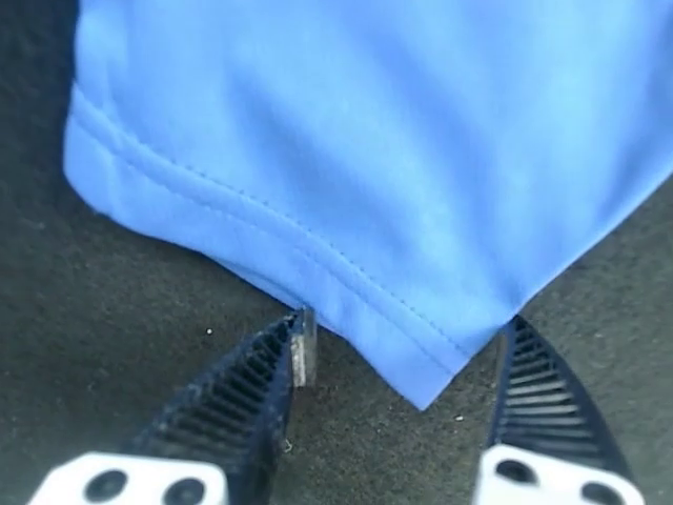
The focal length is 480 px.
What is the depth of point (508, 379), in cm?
9.8
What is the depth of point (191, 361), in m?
0.148
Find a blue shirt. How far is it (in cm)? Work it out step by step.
Pixel: (369, 138)
Opposite edges: (89, 204), (638, 204)
Apparent span = 638 - 89 = 549 px
Physical span ≈ 13.0 cm
Distance = focal length · physical span / apparent span = 480 · 13.0 / 549 = 11.4 cm
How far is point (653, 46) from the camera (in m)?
0.102
